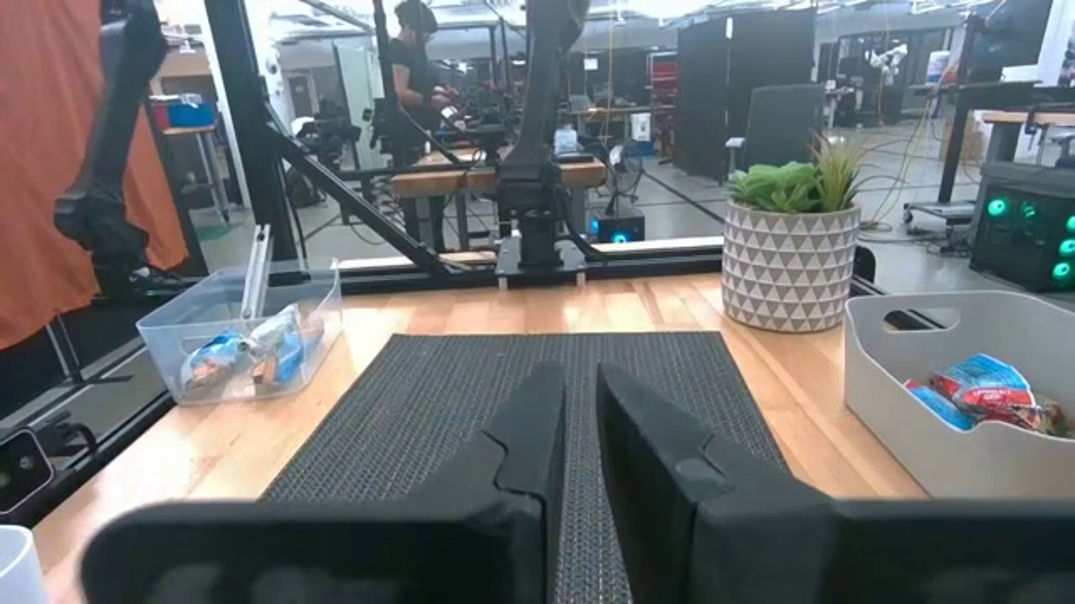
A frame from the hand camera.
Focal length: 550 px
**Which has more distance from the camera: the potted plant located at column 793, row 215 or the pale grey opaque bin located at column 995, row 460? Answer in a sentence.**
In this photo, of the pale grey opaque bin located at column 995, row 460 and the potted plant located at column 793, row 215, the more distant one is the potted plant.

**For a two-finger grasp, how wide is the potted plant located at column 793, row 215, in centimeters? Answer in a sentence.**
The real-world width of the potted plant located at column 793, row 215 is close to 12.2 cm.

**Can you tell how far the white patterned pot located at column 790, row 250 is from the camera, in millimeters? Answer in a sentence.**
The white patterned pot located at column 790, row 250 has a depth from the camera of 530 mm.

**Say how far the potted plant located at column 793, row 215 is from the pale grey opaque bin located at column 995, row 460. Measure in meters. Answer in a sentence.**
The distance of the potted plant located at column 793, row 215 from the pale grey opaque bin located at column 995, row 460 is about 0.291 m.

